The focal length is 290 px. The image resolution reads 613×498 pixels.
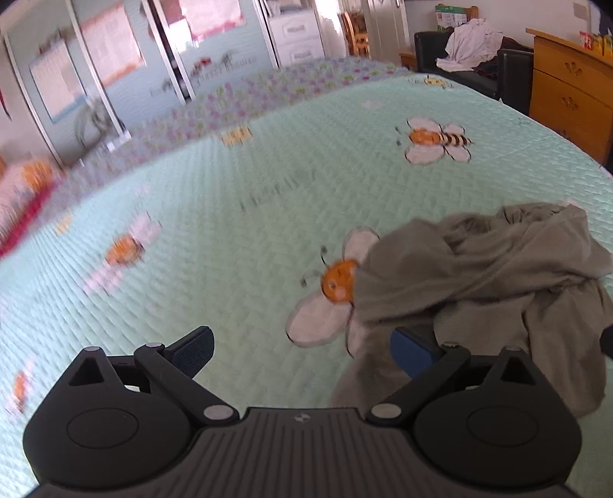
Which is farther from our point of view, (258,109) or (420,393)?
(258,109)

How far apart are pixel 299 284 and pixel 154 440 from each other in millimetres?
238

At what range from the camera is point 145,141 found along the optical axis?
82.0cm

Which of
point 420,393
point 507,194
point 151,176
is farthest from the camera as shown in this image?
point 151,176

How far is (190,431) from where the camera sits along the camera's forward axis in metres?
0.051

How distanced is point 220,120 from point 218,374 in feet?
2.343

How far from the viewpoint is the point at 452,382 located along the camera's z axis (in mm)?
74

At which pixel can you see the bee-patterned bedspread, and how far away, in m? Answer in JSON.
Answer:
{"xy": [229, 214], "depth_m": 0.389}

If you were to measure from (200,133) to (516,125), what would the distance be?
2.505 ft

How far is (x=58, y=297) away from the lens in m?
0.373

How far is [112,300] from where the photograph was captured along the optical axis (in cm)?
33.1

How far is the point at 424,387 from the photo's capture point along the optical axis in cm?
6.9

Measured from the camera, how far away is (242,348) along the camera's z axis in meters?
0.247

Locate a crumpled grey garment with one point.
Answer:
(498, 276)

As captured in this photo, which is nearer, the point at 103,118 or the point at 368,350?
the point at 368,350

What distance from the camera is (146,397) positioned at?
60mm

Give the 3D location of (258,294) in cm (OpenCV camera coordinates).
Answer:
(-4.4, 3.4, 28.5)

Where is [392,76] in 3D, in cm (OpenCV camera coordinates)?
(27.5, -55.3, 69.8)

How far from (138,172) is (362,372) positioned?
0.706 metres
